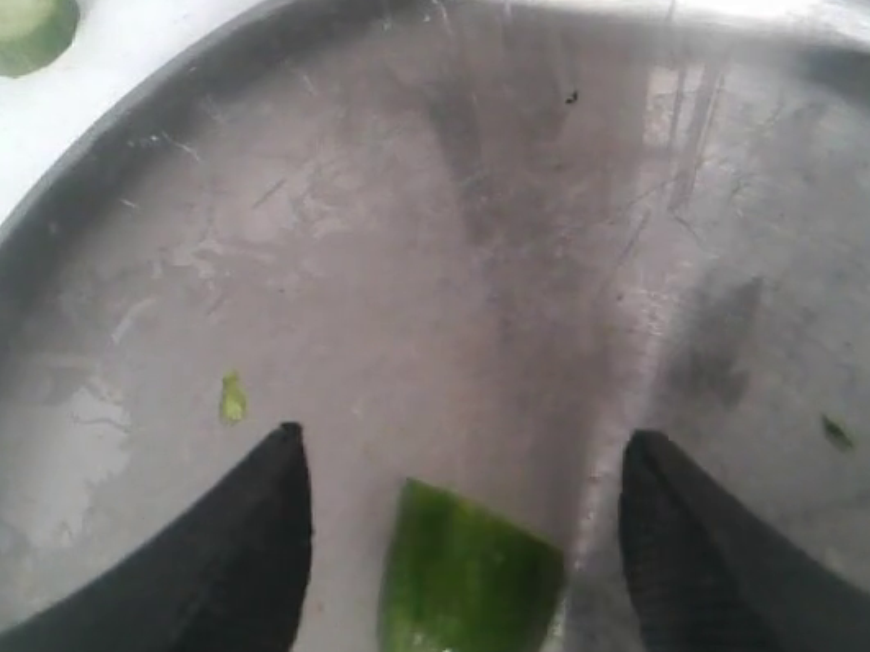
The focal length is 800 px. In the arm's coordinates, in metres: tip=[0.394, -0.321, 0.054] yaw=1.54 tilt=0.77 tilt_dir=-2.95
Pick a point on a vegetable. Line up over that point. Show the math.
Vegetable: pixel (469, 598)
Spot straight below the gripper: (490, 502)
Gap right in the picture ≈ -0.003 m
Gap up in the picture ≈ -0.015 m
Picture right, in the arm's axes = (cos(yaw), sin(yaw)) = (cos(1.54), sin(1.54)) = (0.031, 1.000)
Picture up, in the arm's axes = (-sin(yaw), cos(yaw)) = (-1.000, 0.031)
Move = gap right · picture right + gap up · picture up = -0.003 · (0.031, 1.000) + (-0.015) · (-1.000, 0.031) = (0.015, -0.003) m
New position = tip + move = (0.394, -0.321) + (0.015, -0.003) = (0.409, -0.324) m
Length of the move = √(0.015² + (-0.003)²) = 0.015 m
Lined up to begin with (within 0.02 m)? 0.015 < 0.02, so yes
